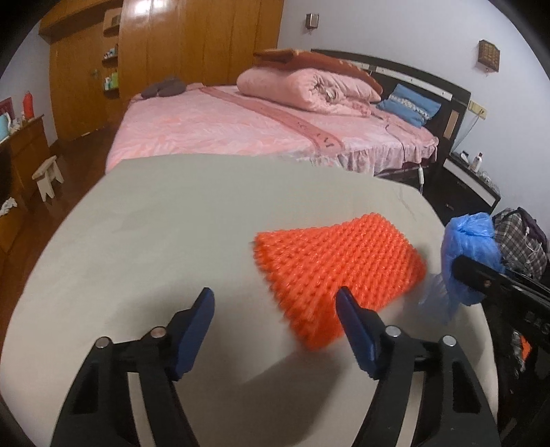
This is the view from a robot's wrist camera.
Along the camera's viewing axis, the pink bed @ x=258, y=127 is 62.0 centimeters out.
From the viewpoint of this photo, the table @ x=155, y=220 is 19.7 centimeters away.
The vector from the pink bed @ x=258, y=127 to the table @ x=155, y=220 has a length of 54.2 centimeters.
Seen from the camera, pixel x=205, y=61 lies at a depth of 202.2 centimeters.
